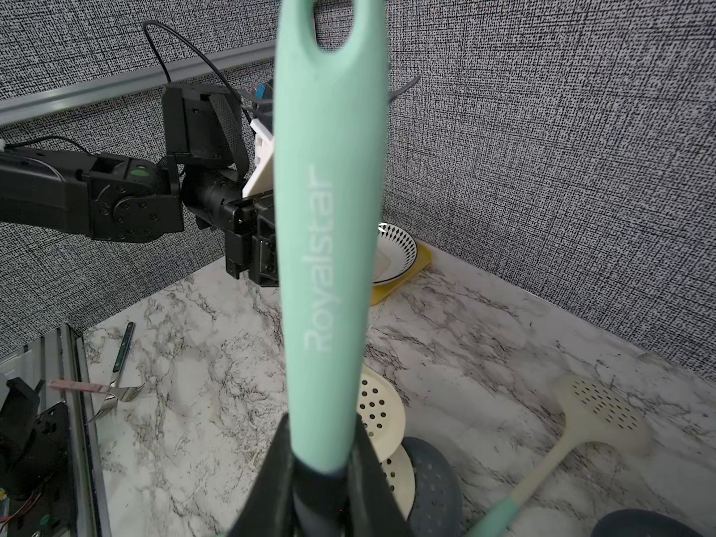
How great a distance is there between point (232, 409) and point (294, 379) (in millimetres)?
477

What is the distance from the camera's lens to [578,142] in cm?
47.5

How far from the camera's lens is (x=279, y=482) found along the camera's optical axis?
0.219ft

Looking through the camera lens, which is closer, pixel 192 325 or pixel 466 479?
pixel 466 479

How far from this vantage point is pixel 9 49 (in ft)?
1.338

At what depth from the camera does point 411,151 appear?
69.5 centimetres

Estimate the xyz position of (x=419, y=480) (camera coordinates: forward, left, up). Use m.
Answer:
(0.358, -0.067, -0.224)

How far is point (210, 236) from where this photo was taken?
76.9 cm

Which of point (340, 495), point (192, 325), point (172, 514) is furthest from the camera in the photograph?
point (192, 325)

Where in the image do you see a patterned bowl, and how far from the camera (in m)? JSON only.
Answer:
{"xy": [394, 250], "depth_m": 0.701}

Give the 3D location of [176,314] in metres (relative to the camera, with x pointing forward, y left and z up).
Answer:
(0.614, 0.400, -0.093)

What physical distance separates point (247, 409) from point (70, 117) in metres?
0.589

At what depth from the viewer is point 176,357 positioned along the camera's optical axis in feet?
1.753

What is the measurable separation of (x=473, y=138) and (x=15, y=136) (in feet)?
2.686

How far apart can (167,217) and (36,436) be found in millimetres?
394

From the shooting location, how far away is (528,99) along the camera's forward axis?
0.496 m

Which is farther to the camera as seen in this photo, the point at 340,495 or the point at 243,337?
the point at 243,337

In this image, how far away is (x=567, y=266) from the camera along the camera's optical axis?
562mm
